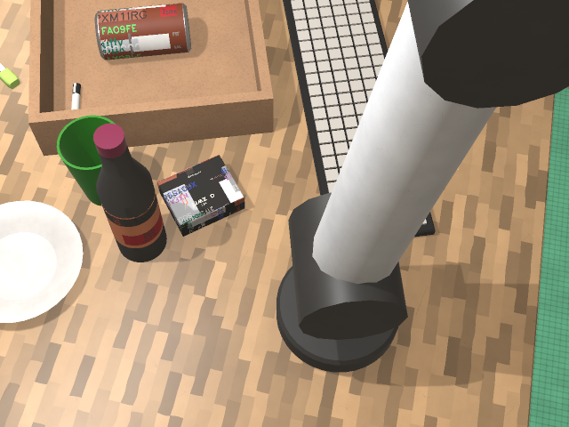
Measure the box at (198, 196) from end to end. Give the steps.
True size ~ 8.8 cm
Endpoints: (169, 210), (233, 180)
Size in pixels = sqrt((233 - 169)**2 + (210 - 180)**2) = 71 px
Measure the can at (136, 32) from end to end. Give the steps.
True size ~ 12.2 cm
Endpoints: (96, 36), (189, 27)
Size in pixels = sqrt((189 - 96)**2 + (36 - 27)**2) = 93 px
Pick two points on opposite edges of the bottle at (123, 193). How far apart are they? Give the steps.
True size ~ 5.7 cm
Endpoints: (101, 201), (152, 184)
Size in pixels = sqrt((152 - 101)**2 + (201 - 184)**2) = 54 px
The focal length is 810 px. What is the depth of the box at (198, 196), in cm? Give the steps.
Depth = focal length * true size / size in pixels = 810 * 8.8 / 71 = 100.4 cm
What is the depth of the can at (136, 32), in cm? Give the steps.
Depth = focal length * true size / size in pixels = 810 * 12.2 / 93 = 106.3 cm
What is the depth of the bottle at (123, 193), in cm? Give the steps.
Depth = focal length * true size / size in pixels = 810 * 5.7 / 54 = 85.5 cm
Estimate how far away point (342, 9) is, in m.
1.15
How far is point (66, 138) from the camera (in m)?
0.95
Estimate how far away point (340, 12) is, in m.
1.15
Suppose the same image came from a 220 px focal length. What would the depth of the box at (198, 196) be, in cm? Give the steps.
Depth = focal length * true size / size in pixels = 220 * 8.8 / 71 = 27.3 cm
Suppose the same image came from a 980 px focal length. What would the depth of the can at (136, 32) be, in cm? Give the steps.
Depth = focal length * true size / size in pixels = 980 * 12.2 / 93 = 128.6 cm
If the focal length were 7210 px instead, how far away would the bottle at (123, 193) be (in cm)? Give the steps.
Depth = focal length * true size / size in pixels = 7210 * 5.7 / 54 = 761.1 cm
